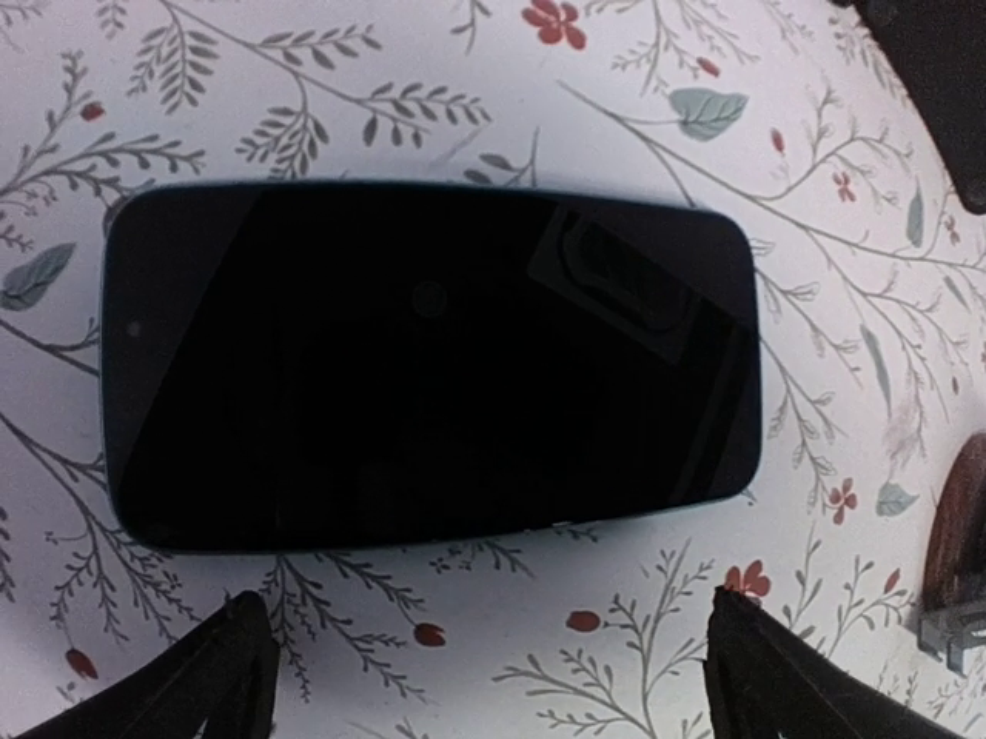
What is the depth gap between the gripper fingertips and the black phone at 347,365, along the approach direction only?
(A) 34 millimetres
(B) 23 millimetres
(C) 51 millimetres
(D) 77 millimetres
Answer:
(B)
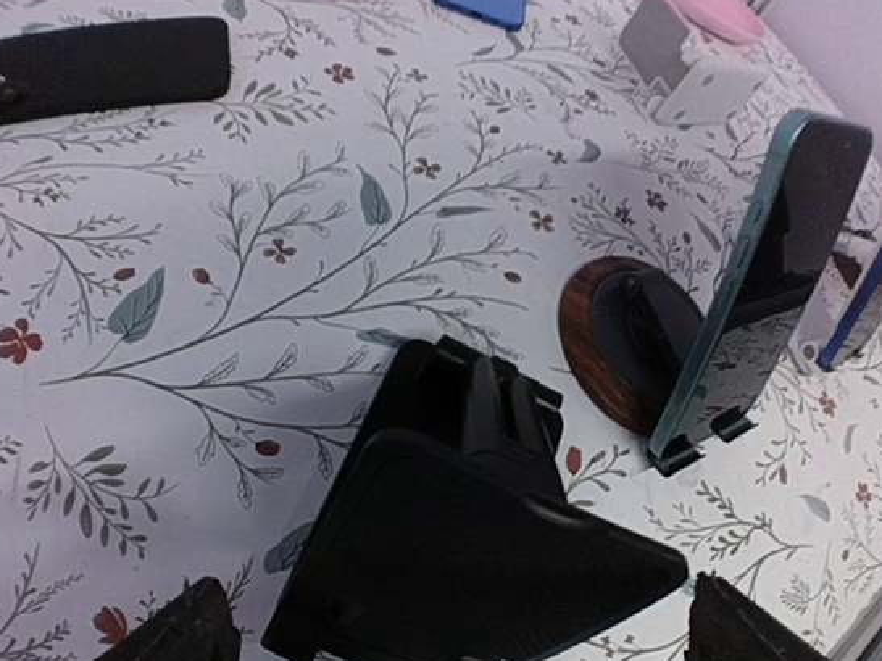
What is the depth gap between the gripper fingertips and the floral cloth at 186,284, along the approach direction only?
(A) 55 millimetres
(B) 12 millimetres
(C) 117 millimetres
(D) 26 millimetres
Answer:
(C)
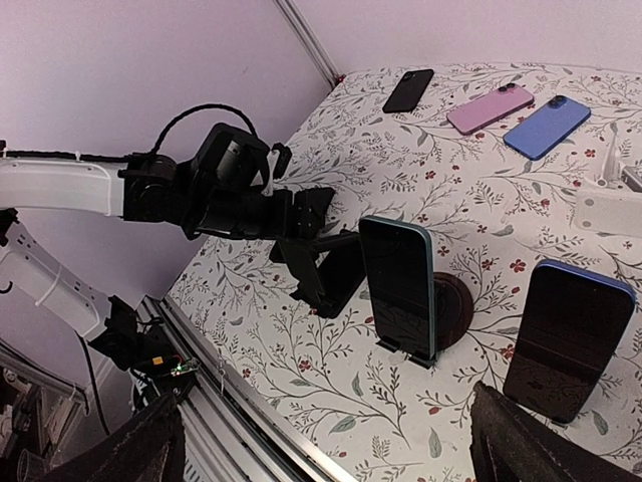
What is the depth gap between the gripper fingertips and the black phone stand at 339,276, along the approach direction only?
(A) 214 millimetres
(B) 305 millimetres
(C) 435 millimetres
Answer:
(B)
